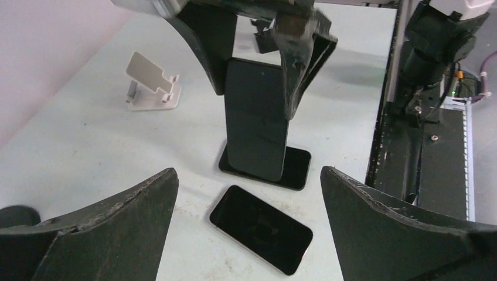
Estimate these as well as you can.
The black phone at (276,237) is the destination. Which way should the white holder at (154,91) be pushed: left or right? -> right
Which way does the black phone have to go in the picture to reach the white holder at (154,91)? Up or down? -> up
